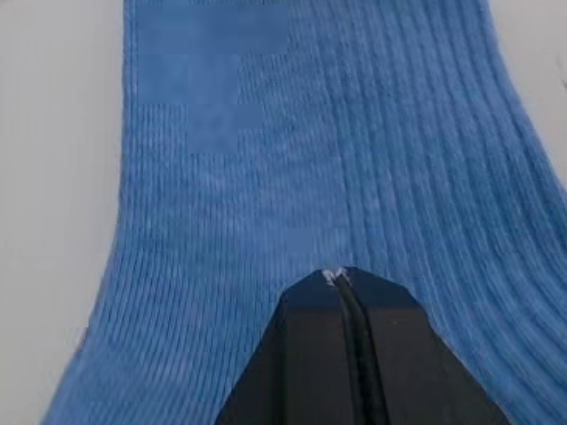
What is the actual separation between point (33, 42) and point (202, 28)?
0.04 metres

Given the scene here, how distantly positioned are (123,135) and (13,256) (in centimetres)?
3.2

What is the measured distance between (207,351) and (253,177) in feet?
0.11

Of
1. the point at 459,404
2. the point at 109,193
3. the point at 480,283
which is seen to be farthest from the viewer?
the point at 109,193

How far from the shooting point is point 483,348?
0.09 meters

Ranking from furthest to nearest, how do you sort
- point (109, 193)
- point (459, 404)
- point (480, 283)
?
point (109, 193) > point (480, 283) > point (459, 404)

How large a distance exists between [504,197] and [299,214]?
0.117 feet

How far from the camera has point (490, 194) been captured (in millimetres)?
105

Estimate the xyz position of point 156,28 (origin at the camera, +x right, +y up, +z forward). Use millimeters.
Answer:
(-29, 42, 141)

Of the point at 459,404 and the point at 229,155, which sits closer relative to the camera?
the point at 459,404

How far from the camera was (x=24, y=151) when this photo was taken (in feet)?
0.42

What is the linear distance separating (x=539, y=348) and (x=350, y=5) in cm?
8.7

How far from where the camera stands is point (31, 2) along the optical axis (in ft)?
0.51

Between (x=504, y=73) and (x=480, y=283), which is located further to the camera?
(x=504, y=73)

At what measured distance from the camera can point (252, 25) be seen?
140 mm

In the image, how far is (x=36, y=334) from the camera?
4.08 inches

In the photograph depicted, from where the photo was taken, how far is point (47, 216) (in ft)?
0.39

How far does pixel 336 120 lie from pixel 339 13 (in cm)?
3.3

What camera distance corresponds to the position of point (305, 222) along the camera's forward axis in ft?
0.36

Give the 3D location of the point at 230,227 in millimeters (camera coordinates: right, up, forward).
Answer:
(-9, -3, 108)

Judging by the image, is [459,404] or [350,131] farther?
[350,131]

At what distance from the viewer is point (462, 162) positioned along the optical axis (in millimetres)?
109

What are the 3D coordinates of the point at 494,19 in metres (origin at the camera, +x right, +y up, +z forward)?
(0.047, 0.043, 0.136)
